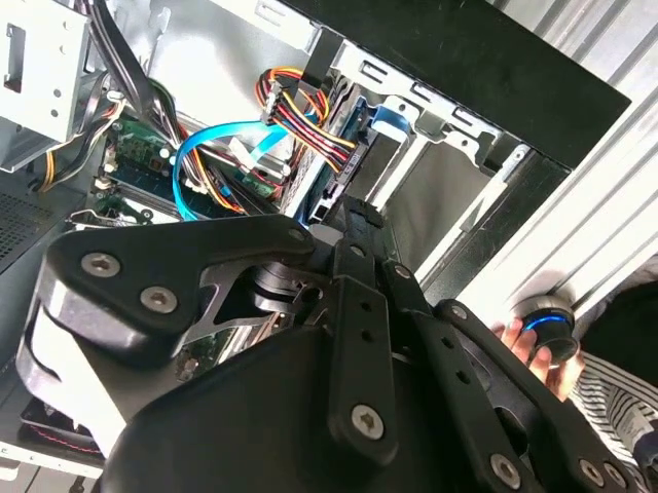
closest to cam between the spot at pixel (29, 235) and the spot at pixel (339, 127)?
The spot at pixel (339, 127) is closer.
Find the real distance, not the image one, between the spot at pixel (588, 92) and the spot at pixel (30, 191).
Estimated: 41.3 centimetres.
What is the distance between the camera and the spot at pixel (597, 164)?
37.0 centimetres, roughly.
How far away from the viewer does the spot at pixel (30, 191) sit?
Its depth is about 35.3 centimetres.
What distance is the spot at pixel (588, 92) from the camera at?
Maybe 16.8 centimetres.
